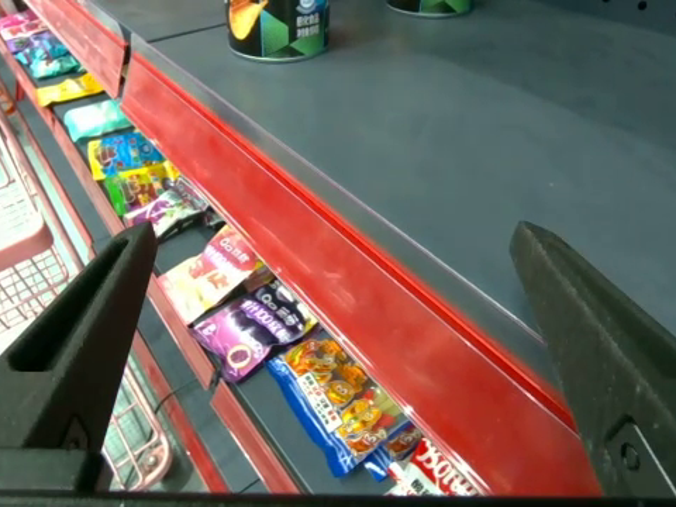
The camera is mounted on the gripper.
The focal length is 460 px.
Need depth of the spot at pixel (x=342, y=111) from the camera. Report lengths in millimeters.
Maybe 240 mm.
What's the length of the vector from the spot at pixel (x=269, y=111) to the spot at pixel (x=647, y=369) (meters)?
The distance is about 0.198 m.
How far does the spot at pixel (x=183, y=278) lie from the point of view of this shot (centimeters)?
68.7 cm from the camera.
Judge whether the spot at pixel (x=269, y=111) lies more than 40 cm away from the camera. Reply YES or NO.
NO
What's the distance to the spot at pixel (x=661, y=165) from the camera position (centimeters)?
22.0 cm from the camera.
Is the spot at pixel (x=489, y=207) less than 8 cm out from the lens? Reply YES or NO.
NO
